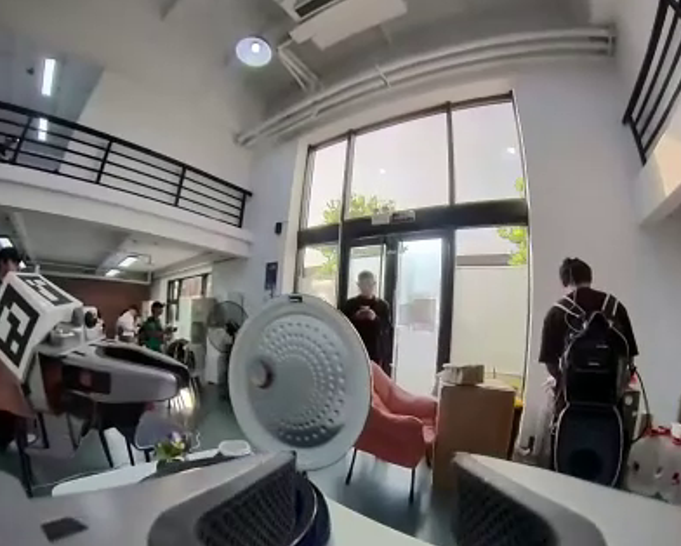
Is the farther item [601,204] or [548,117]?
[548,117]

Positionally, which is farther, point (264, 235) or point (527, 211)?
point (264, 235)

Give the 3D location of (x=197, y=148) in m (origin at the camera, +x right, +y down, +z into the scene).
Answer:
(-2.569, -2.289, 4.471)

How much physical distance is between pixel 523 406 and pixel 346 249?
3116mm

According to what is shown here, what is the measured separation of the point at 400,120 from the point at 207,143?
3416 millimetres

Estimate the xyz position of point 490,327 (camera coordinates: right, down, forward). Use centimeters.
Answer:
(170.7, 57.6, 265.4)

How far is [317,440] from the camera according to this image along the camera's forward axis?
0.334 meters

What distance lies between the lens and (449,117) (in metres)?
3.491

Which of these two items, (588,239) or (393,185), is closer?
(588,239)

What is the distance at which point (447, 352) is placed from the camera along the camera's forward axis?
2859 millimetres

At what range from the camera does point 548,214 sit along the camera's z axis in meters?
2.312

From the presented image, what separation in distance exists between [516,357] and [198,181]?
217.35 inches

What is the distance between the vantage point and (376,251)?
3.730 meters

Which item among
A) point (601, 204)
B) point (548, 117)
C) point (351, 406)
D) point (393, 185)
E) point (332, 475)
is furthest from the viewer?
point (393, 185)

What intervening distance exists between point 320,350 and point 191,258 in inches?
264.40

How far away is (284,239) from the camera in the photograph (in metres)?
4.516

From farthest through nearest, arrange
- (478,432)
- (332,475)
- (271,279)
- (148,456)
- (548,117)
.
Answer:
(271,279) > (548,117) > (332,475) > (478,432) > (148,456)

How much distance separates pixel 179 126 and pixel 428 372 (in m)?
5.598

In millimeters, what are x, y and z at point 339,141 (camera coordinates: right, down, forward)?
(-49, -2359, 4670)

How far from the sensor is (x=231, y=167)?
16.727 feet

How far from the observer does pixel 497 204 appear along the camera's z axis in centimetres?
283.9

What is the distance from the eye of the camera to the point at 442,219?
322.5 cm

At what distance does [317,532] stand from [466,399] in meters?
1.682
